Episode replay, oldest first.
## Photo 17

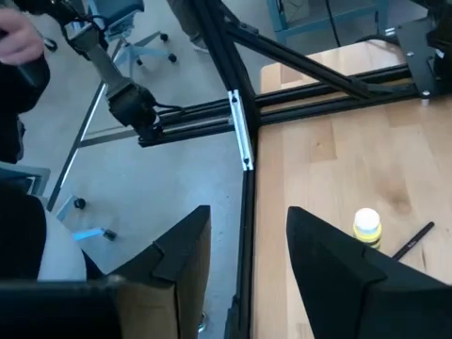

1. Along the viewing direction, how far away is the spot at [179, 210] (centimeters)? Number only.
166
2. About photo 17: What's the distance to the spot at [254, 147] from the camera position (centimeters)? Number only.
61
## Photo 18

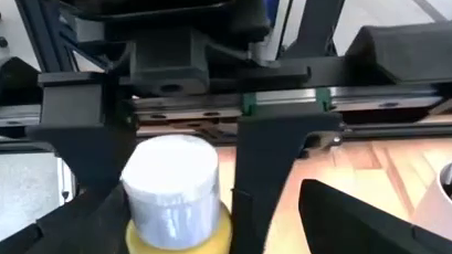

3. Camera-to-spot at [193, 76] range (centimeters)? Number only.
11
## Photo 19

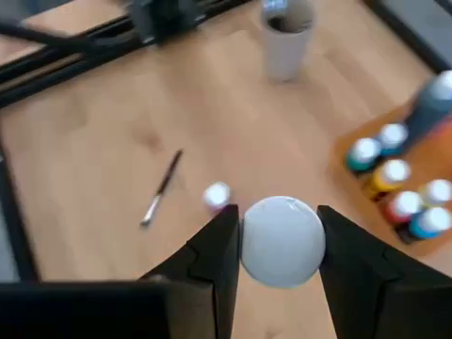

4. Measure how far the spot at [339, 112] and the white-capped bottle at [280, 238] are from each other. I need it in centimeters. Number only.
46
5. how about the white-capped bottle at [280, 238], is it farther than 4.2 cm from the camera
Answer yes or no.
yes
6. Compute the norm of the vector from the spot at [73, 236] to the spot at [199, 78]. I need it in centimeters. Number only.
33
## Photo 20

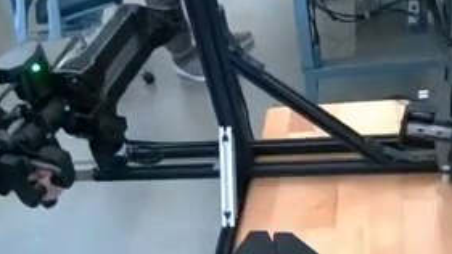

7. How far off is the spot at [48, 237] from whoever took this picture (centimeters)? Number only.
208
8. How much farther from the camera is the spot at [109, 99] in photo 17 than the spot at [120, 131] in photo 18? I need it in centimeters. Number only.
51
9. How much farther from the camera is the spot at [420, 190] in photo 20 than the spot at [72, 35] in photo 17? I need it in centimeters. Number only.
23
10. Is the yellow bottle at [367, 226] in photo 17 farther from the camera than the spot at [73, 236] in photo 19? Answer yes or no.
no
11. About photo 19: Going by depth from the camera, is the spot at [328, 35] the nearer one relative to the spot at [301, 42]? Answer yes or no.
no
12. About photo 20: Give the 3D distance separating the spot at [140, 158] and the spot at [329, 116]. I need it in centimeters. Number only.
36
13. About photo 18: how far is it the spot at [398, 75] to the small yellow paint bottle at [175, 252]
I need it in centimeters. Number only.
8
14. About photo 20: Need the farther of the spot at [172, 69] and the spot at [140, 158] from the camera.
spot at [172, 69]
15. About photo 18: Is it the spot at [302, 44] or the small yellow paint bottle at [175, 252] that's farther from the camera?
spot at [302, 44]
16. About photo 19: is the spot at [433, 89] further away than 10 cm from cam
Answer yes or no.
yes
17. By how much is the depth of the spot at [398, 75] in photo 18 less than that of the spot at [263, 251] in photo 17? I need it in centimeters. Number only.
39
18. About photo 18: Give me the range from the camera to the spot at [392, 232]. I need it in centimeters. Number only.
8
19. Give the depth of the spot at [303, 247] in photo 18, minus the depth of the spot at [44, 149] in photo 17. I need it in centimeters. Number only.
-199
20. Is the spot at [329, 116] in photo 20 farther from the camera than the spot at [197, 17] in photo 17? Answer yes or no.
yes
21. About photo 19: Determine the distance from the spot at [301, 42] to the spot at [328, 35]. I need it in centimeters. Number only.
17
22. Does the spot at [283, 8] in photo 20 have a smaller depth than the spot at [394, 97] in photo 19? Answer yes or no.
no
